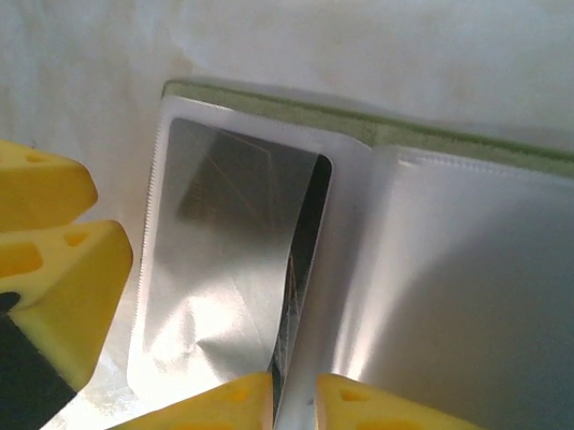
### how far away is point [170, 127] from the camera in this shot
13.5 cm

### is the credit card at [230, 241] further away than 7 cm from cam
yes

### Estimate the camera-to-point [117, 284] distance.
11.2 cm

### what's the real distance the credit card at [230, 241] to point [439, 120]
6.4 cm

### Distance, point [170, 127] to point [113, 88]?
3.5 cm

